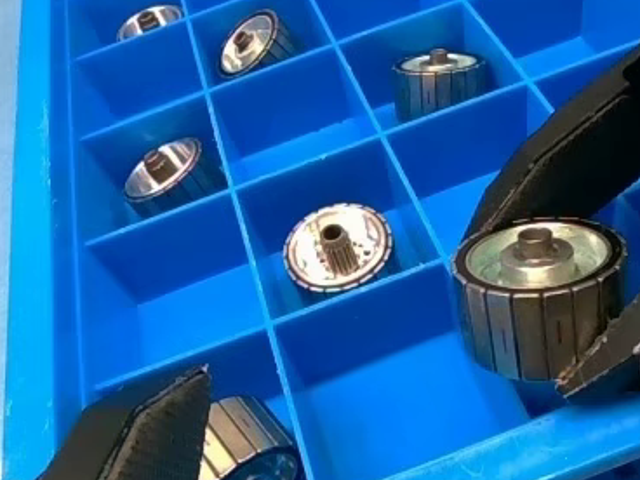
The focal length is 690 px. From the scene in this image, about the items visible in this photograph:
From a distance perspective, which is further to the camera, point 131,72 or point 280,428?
point 131,72

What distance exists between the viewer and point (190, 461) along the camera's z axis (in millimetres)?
92

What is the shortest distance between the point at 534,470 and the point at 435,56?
0.535 ft

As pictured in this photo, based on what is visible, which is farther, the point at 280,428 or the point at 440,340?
the point at 440,340

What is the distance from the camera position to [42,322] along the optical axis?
176 mm

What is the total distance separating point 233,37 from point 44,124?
0.293 ft

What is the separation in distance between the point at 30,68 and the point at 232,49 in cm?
7.8

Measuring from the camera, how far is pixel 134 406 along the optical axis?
0.274ft

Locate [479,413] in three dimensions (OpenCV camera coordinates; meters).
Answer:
(0.045, 0.049, 0.189)

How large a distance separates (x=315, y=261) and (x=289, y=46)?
0.383 feet

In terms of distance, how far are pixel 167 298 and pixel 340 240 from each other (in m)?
0.074

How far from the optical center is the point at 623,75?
16.3cm

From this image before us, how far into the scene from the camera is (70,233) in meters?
0.212

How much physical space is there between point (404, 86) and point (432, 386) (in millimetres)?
110

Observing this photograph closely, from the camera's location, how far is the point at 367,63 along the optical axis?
0.259m

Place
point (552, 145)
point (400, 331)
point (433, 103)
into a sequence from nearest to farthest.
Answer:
point (552, 145) → point (400, 331) → point (433, 103)

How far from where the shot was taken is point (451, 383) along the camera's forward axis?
19.7cm

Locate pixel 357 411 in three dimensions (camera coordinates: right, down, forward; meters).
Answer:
(0.011, 0.051, 0.197)

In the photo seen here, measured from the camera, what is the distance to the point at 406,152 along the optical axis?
0.226m

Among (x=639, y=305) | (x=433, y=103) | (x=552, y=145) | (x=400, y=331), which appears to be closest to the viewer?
(x=639, y=305)

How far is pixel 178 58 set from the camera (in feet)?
0.963

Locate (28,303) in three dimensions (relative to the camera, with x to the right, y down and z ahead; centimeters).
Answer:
(-7.6, 1.7, 18.2)

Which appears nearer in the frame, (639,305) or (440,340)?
(639,305)
